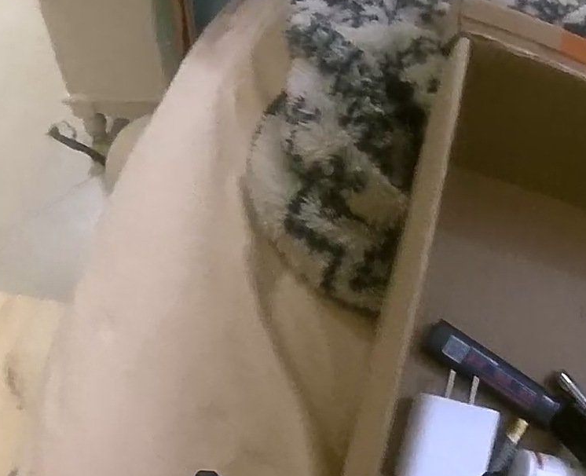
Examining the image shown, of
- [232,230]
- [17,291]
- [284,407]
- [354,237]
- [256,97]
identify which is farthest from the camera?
[17,291]

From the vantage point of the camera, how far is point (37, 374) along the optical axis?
57.8cm

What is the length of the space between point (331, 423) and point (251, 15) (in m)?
0.415

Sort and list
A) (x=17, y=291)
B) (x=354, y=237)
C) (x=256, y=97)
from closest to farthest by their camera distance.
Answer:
1. (x=354, y=237)
2. (x=256, y=97)
3. (x=17, y=291)

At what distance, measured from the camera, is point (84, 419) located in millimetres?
228

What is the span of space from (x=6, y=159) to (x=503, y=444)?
1.209m

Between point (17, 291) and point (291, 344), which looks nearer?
point (291, 344)

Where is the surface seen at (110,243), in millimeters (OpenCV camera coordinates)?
(-119, -1, 301)

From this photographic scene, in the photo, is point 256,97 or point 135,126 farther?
point 135,126

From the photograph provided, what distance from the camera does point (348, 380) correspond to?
0.783ft

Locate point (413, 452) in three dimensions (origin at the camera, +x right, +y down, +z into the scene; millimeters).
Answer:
(54, 96, 198)

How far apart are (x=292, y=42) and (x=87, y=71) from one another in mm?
714

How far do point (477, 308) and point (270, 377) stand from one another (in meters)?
0.115

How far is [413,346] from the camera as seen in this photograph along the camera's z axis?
9.35 inches

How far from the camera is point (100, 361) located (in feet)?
0.815

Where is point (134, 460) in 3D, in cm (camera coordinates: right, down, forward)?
(-8.2, 10.6, 21.3)

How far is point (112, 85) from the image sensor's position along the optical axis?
2.848ft

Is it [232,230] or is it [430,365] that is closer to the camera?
[430,365]

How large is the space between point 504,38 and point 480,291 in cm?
20.9

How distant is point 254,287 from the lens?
26.9 cm

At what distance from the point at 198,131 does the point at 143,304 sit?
14.9 centimetres

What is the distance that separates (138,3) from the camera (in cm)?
68.1

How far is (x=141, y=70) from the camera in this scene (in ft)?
2.651
